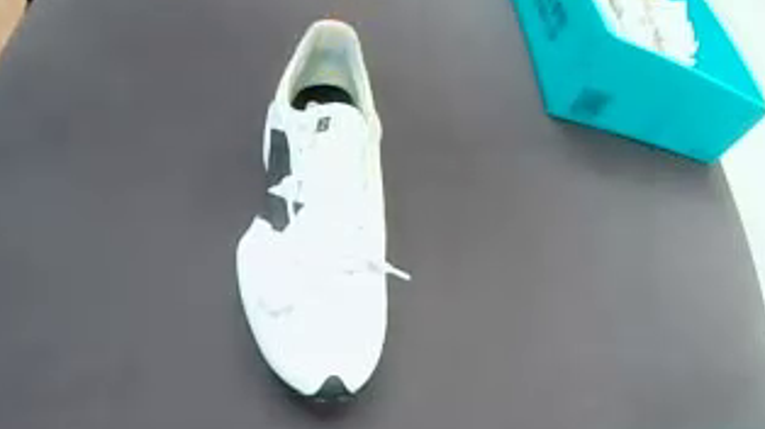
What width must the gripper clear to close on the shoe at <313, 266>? 9.8 centimeters
